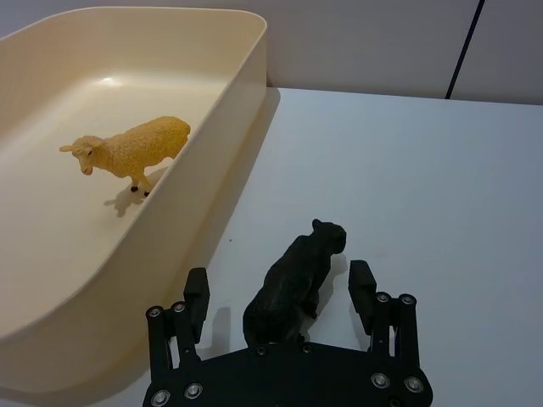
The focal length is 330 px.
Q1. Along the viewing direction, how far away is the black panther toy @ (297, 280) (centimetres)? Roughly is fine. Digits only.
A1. 16

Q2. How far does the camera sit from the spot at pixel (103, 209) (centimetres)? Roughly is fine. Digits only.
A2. 27

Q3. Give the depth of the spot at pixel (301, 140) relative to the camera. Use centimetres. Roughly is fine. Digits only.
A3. 32

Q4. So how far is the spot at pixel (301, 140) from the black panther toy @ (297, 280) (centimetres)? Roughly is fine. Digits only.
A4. 19

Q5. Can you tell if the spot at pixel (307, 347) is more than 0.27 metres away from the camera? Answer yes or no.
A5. no

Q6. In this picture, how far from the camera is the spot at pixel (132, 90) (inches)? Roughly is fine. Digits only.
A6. 16

